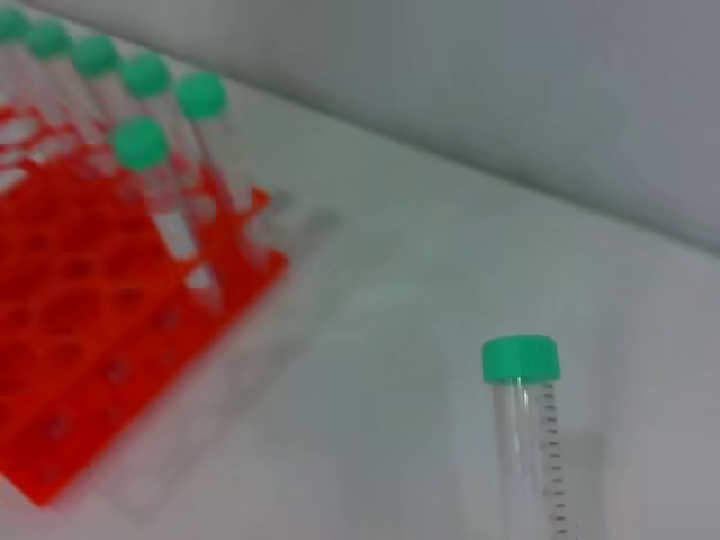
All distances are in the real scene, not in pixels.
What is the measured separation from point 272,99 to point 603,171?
24.4 centimetres

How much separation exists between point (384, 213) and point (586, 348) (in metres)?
0.14

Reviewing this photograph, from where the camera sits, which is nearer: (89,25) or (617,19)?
(617,19)

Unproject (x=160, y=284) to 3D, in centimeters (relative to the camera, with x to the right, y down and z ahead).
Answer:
(-9.9, 0.6, 32.6)

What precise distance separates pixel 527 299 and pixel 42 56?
280 millimetres

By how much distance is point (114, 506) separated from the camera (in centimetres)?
30.0

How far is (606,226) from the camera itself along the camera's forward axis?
0.38 meters

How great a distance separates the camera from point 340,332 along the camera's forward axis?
0.35 m

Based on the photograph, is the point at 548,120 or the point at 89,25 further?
the point at 89,25

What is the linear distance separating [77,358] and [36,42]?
0.17m

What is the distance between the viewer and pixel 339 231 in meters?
0.40

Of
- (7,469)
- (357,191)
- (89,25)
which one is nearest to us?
(7,469)

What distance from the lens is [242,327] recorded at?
1.180 feet

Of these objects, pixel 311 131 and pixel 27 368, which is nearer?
pixel 27 368

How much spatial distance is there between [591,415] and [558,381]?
0.070ft

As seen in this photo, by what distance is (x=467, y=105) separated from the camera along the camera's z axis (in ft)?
1.37

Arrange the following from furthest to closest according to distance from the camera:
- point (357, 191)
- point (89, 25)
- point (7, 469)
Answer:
point (89, 25) → point (357, 191) → point (7, 469)

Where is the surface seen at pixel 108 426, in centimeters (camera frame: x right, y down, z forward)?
(-12.0, 7.2, 31.9)

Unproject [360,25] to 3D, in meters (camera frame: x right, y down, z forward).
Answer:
(-0.004, -0.153, 0.424)

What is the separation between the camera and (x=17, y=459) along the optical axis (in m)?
0.30

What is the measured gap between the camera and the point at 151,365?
335 millimetres

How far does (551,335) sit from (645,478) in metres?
0.08

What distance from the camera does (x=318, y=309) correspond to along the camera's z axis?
36.3cm
